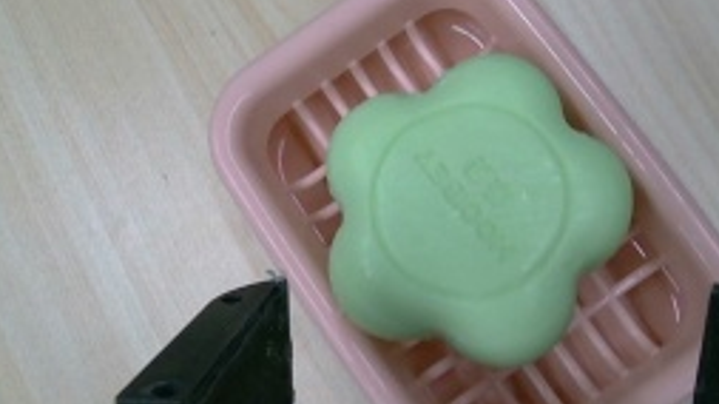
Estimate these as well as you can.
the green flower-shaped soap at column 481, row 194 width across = 0.061 m
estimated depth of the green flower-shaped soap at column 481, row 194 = 0.121 m
